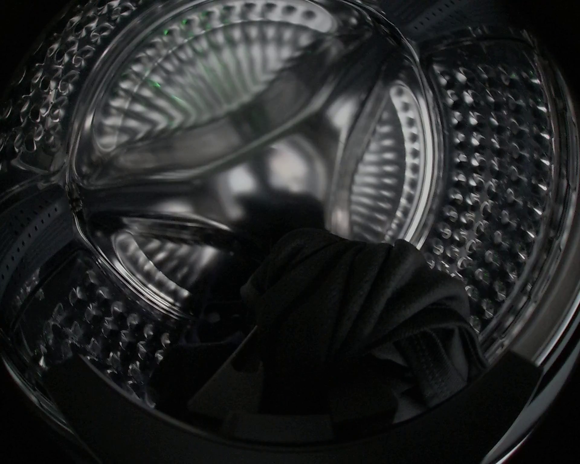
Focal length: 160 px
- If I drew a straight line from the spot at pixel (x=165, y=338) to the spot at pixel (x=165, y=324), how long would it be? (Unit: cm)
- 2.1 cm.
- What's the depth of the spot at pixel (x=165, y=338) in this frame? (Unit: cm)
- 15.7 cm.
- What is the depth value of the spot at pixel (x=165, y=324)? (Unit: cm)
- 17.1 cm.
